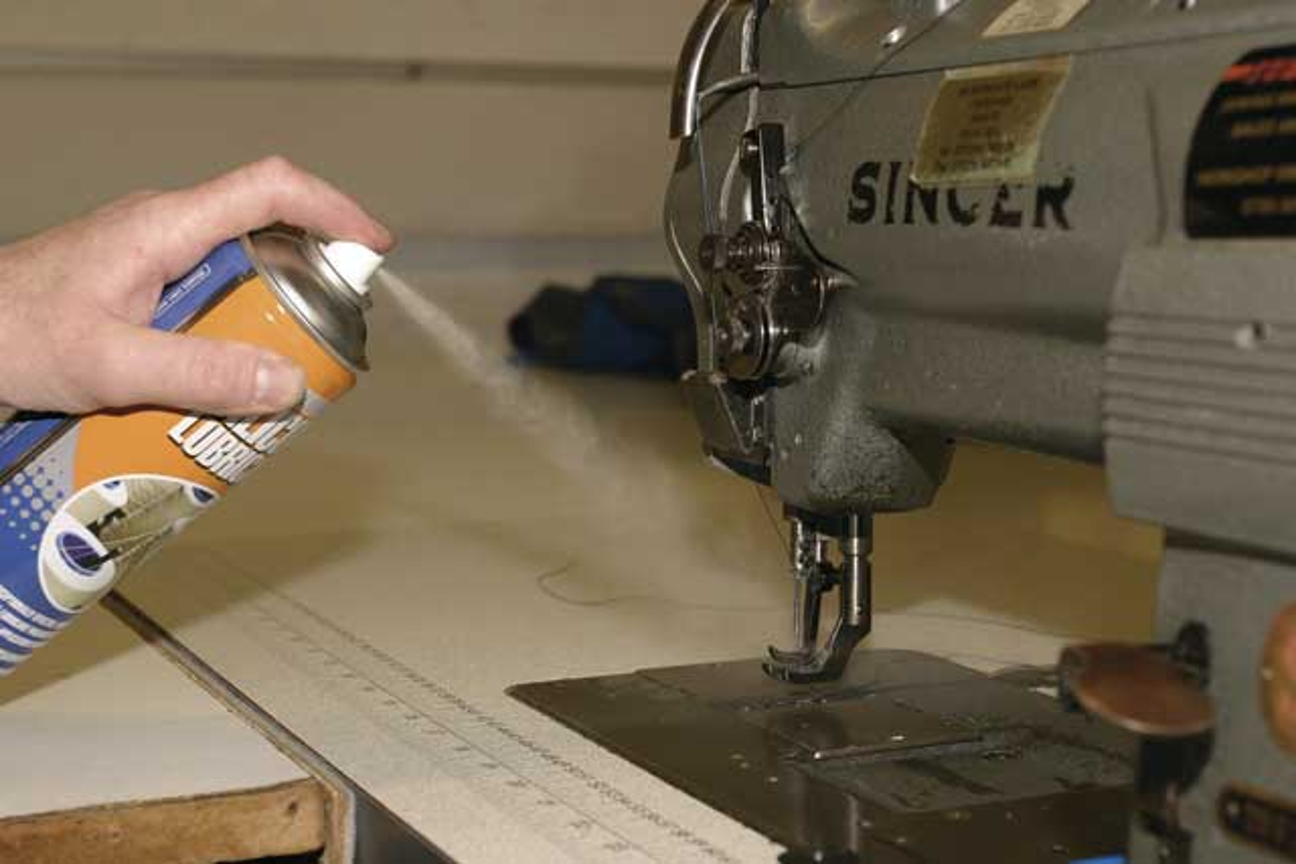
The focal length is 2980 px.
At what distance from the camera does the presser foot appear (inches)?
42.6in
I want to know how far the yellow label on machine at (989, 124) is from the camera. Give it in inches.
36.4in
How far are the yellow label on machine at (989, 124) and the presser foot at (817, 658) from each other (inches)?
9.6in
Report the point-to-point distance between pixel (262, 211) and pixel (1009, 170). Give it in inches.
9.7in
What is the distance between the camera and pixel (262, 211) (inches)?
38.5in
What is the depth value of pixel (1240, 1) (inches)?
33.3in
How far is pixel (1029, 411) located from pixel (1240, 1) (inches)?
5.9in
